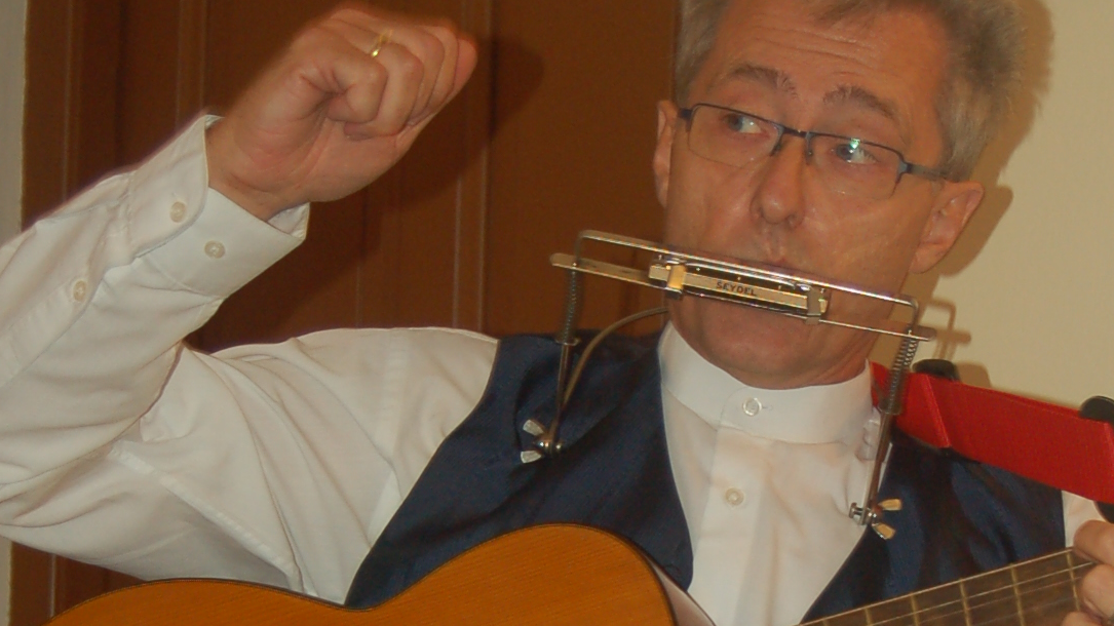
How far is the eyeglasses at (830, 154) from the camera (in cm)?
233.0
